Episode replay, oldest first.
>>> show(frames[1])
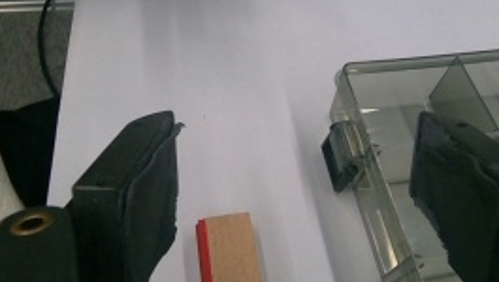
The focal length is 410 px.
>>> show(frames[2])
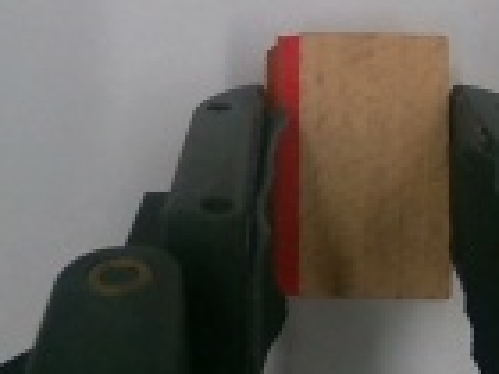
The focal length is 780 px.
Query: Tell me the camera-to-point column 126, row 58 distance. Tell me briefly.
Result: Roughly 121 millimeters from the viewpoint.
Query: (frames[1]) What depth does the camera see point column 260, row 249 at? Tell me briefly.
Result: It's 196 millimeters away.
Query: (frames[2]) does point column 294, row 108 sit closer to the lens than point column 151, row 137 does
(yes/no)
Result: yes
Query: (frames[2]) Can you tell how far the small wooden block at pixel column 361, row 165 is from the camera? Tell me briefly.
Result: 88 millimeters from the camera.
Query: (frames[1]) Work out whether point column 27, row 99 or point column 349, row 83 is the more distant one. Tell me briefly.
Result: Point column 27, row 99 is farther.
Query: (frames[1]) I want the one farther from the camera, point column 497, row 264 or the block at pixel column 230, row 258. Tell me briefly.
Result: The block at pixel column 230, row 258 is more distant.
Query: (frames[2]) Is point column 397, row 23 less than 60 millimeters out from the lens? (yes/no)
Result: no
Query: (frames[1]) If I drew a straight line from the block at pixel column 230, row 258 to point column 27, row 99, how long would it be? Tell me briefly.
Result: Somewhere around 1010 millimeters.
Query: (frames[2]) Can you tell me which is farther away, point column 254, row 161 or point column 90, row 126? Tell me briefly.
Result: I'd go with point column 90, row 126.
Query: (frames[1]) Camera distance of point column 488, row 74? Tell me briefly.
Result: About 226 millimeters.
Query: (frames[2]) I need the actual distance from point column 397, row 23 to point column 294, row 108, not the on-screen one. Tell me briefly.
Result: I'd say 38 millimeters.
